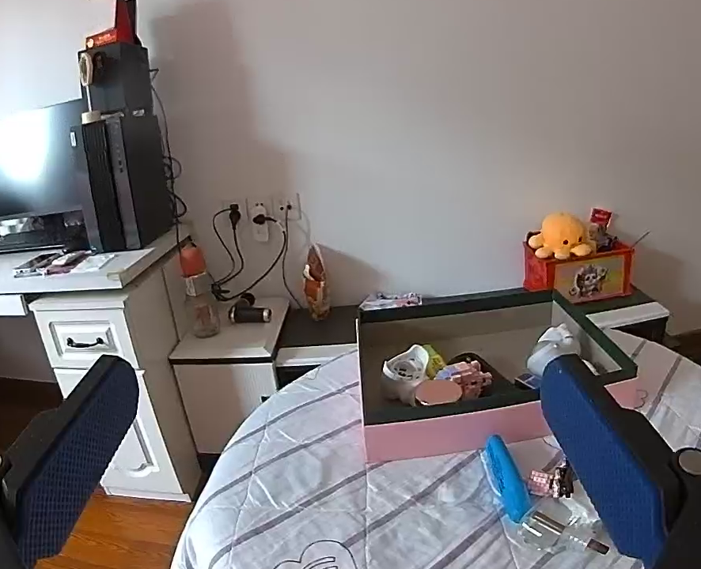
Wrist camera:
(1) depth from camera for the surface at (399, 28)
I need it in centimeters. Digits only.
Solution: 134.5
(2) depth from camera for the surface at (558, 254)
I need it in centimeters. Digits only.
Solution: 135.5
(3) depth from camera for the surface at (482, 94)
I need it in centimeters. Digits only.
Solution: 140.5
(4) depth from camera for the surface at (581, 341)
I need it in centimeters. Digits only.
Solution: 55.0
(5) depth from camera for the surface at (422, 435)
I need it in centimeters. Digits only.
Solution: 43.1
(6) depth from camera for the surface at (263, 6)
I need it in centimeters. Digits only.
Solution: 132.2
